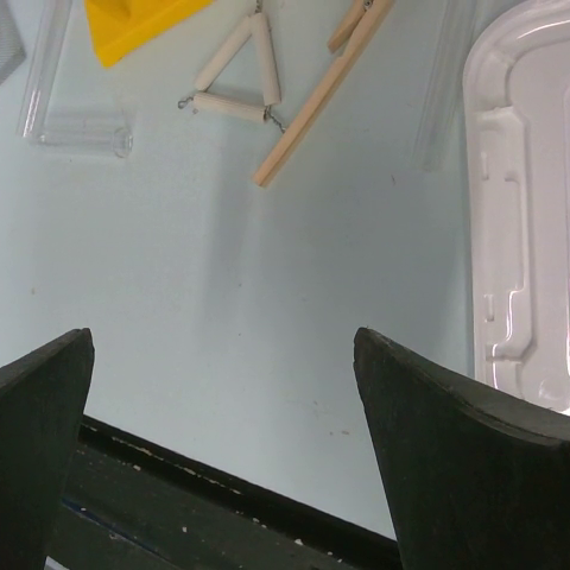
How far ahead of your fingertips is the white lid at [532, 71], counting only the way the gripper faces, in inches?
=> Approx. 5.6 inches
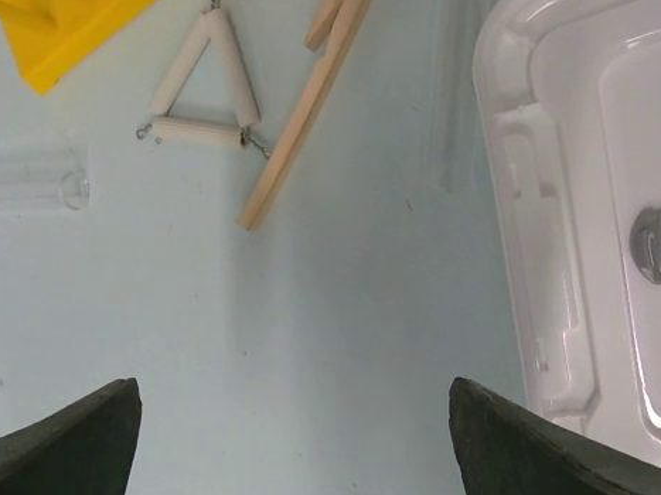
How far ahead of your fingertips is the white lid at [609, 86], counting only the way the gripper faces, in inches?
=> Approx. 4.8 inches
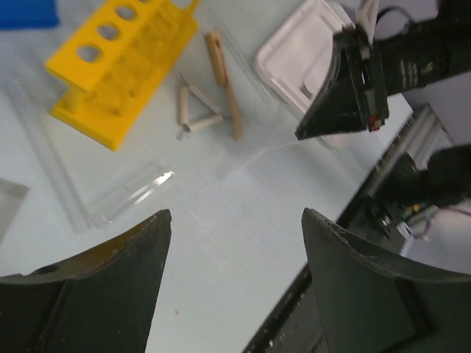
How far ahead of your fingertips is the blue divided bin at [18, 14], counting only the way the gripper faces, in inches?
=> Approx. 9.5 inches
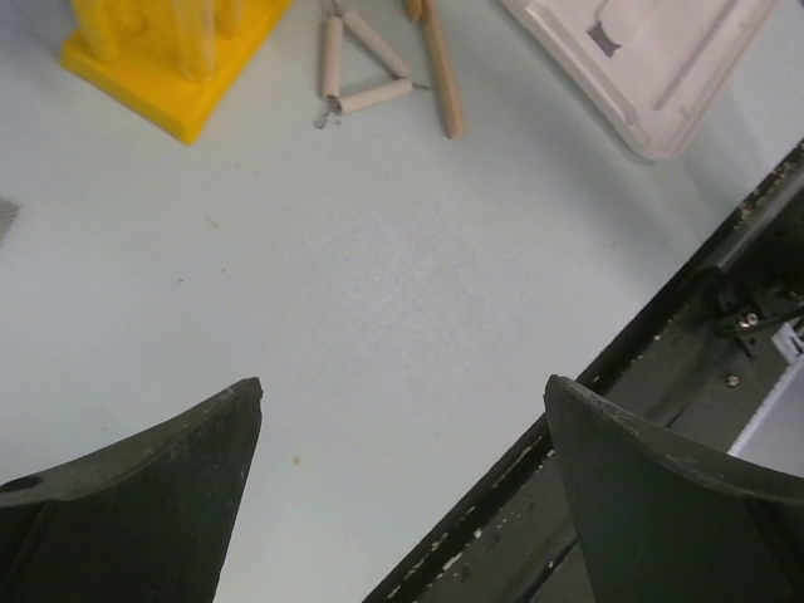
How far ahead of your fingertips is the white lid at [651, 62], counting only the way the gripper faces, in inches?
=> Approx. 13.6 inches
